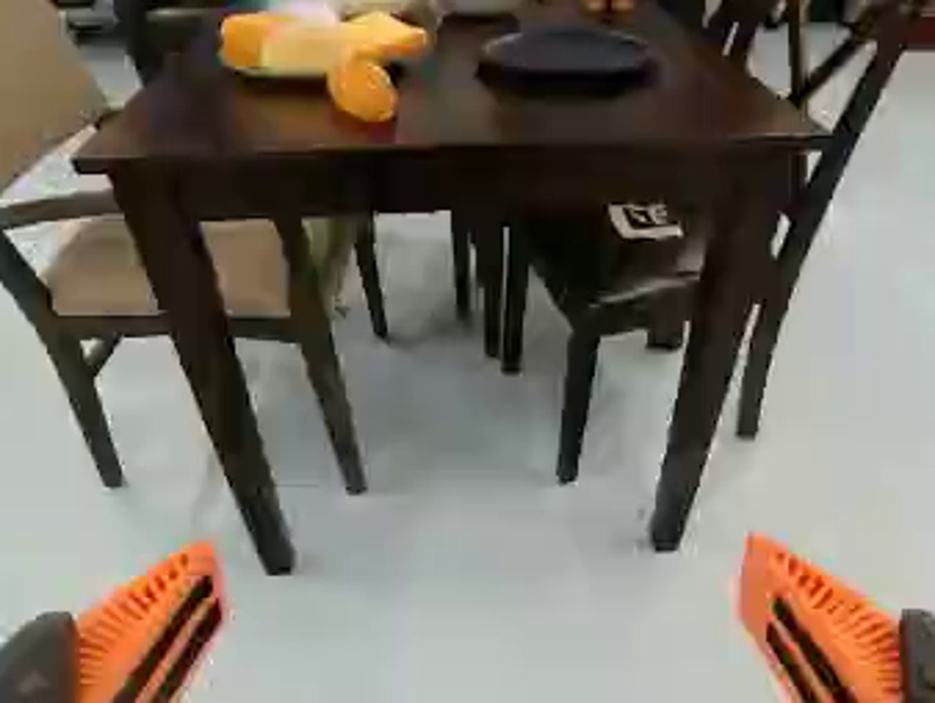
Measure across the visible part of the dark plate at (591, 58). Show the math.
Actual size ≈ 23.4 cm
Endpoints: (482, 58), (654, 58)
Size in pixels = 654 - 482 = 172 px
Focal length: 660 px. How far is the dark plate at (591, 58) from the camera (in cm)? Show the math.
Depth = focal length · actual size / size in pixels = 660 · 23.4 / 172 = 89.8 cm
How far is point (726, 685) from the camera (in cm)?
102.0
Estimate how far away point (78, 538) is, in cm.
124.3
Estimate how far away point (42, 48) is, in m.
1.028
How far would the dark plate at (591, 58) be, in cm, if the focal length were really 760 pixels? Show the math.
Depth = focal length · actual size / size in pixels = 760 · 23.4 / 172 = 103.4 cm
